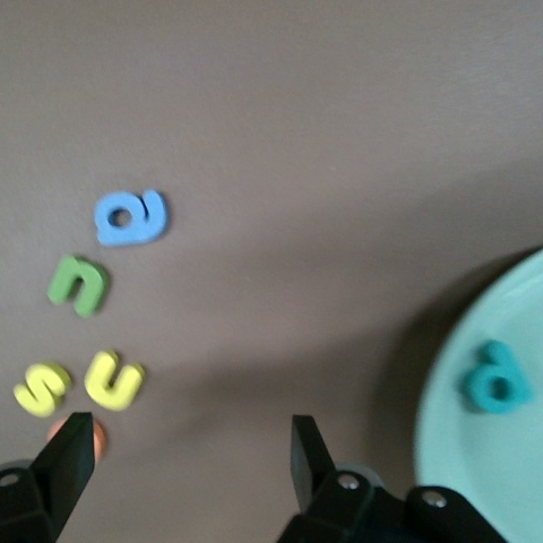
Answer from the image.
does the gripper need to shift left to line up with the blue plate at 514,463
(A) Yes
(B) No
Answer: B
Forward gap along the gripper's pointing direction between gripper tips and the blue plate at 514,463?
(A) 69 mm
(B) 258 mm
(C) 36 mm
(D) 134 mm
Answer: C
